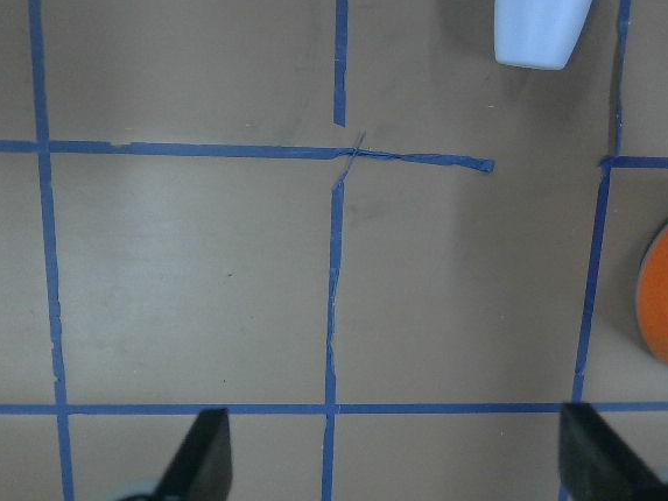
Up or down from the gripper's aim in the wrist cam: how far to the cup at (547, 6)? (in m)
The gripper's vertical error to the cup at (547, 6), expressed in its own frame, is 0.190 m up.
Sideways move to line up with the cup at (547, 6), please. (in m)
Compared with the fingertips, the cup at (547, 6) sits off to the side by 0.128 m right.
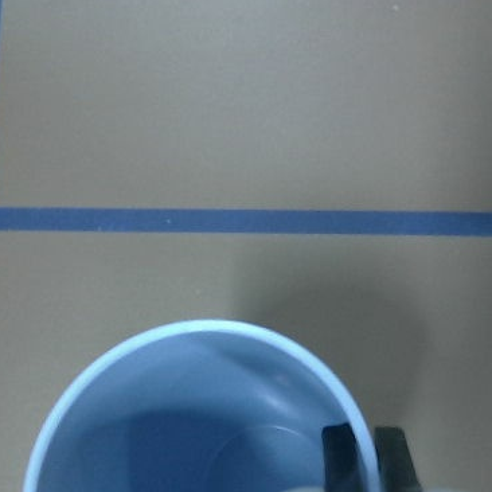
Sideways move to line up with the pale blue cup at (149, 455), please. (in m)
Compared with the fingertips, the pale blue cup at (149, 455) sits off to the side by 0.063 m left.
